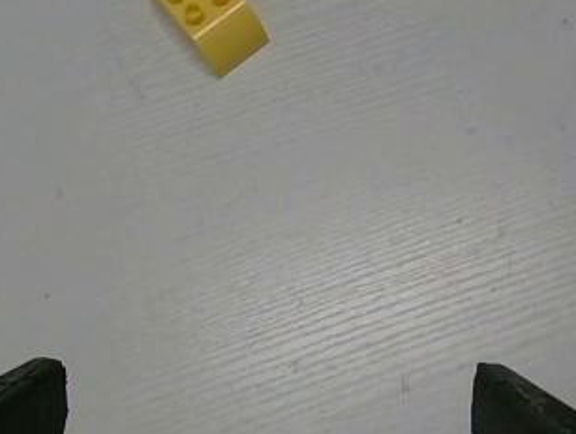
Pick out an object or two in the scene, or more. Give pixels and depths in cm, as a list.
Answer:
- small yellow lego (211, 15): 36.3 cm

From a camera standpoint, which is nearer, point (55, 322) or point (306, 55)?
point (55, 322)

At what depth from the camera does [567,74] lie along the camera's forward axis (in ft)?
1.142

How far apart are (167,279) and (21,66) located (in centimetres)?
14.3

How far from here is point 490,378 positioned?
5.25 inches

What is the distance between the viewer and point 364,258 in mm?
333

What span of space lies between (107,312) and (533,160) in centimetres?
20.8

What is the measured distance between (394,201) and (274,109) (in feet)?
0.245

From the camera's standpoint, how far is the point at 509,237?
0.327 meters

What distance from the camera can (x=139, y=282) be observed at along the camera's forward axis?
34.4 cm

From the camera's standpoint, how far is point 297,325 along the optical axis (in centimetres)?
32.8

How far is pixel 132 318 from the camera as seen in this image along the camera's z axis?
0.339m

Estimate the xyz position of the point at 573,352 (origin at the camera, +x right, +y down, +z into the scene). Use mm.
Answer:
(121, 57, 307)

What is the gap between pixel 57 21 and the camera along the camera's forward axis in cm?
39.8

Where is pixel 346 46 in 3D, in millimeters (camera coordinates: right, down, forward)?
(28, -82, 369)

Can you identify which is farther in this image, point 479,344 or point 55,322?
point 55,322

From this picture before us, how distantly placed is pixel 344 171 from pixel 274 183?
33 mm

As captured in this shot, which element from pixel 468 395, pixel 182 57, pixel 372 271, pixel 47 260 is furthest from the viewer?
pixel 182 57
